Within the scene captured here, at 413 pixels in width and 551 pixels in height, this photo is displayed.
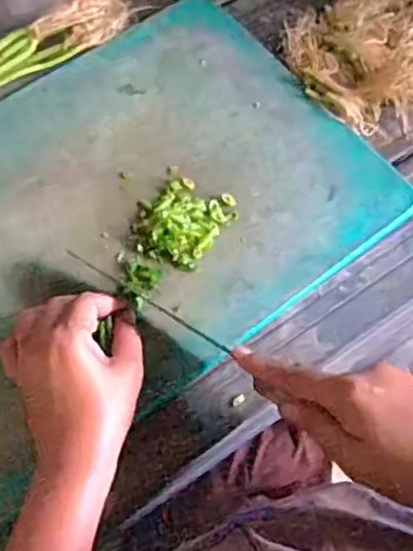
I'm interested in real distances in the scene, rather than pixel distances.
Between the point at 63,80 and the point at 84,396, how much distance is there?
309 mm

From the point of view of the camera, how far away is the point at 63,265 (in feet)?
1.599

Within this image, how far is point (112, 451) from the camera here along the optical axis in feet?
1.323

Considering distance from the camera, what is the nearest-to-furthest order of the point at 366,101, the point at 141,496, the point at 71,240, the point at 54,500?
the point at 54,500
the point at 141,496
the point at 71,240
the point at 366,101

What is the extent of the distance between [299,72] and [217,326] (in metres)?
0.248

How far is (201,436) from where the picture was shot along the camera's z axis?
1.503 ft

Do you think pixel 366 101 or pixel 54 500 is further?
pixel 366 101

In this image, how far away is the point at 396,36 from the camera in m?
0.580

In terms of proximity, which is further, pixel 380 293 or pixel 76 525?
pixel 380 293

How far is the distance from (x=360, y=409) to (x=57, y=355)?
18.3 centimetres

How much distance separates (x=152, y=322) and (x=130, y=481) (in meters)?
0.110

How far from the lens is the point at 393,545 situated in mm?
362

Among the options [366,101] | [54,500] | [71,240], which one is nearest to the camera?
[54,500]

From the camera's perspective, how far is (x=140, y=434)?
0.448 meters

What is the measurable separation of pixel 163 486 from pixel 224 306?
134mm

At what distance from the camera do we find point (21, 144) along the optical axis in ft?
1.753

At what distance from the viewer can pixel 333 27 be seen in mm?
582

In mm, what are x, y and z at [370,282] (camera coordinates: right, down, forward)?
(129, 5, 503)

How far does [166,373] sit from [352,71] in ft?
1.016

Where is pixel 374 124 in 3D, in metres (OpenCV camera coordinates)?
(0.146, -0.132, 0.553)

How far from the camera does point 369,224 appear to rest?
0.507 meters

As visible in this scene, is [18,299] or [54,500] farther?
[18,299]

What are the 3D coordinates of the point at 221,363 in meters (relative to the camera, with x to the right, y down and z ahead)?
(0.011, 0.063, 0.463)
